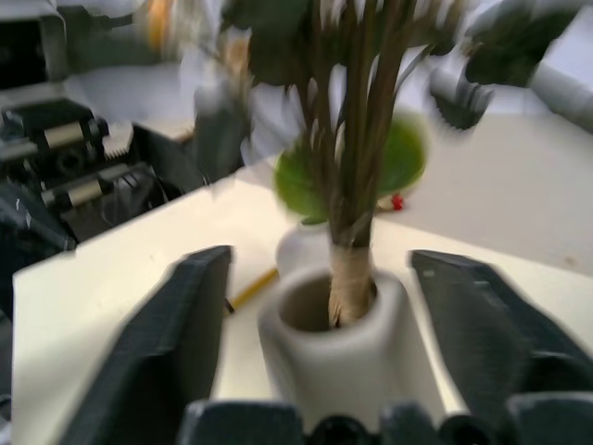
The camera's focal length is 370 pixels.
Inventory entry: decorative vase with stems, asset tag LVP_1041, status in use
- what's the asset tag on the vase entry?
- The asset tag is LVP_1041.
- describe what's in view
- A white vase holding a bundle of brown stems with dark leaves sits between two dark gripper fingers. Behind it there's something round and green, a small red item and a yellow stick-like object on a pale table. Dark equipment is visible at the left, and much of the image is blurry.
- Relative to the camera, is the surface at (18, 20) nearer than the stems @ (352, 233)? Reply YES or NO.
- NO
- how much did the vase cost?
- Can't tell the vase's price from a photo.
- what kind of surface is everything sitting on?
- a pale, cream-coloured tabletop
